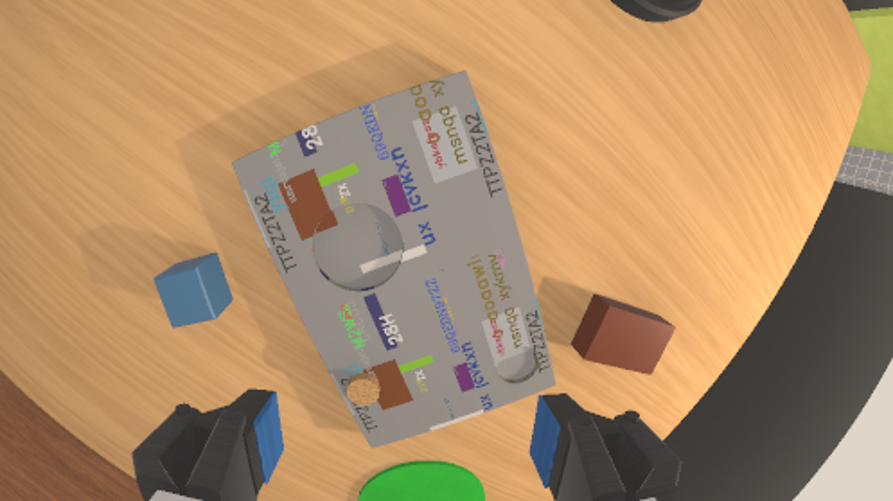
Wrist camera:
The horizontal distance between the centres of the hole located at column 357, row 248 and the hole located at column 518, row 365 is 0.116 metres.
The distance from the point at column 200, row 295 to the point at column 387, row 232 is 0.104 metres.
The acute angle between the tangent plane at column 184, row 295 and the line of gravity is 90°.
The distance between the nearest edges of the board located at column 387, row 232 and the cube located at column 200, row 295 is 0.036 metres.
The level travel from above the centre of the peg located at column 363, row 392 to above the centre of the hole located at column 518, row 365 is 0.092 metres.
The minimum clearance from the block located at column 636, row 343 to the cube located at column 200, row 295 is 0.213 metres.
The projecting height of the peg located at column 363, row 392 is 0.007 metres.
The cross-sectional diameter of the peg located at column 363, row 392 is 0.019 metres.
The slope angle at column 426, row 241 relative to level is 0°.
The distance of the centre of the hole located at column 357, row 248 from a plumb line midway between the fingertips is 0.037 metres.
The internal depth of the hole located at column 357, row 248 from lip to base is 0.005 metres.
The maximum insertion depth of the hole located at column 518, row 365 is 0.004 metres.
